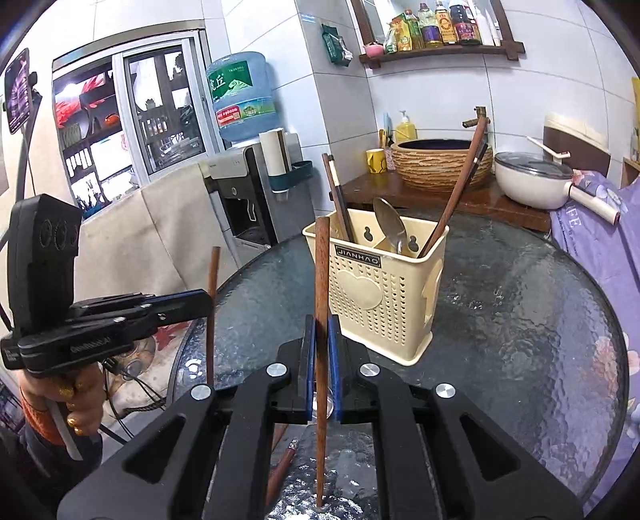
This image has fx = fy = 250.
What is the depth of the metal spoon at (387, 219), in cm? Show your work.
Actual span ≈ 5.5 cm
Endpoints: (375, 197), (402, 244)
Apparent span = √((402 − 375)² + (244 − 197)²) = 54 px
Depth = focal length × actual span / apparent span = 250 × 5.5 / 54 = 25.5 cm
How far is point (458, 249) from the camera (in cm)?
44.3
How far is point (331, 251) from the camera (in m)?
0.25
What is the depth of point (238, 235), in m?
1.16
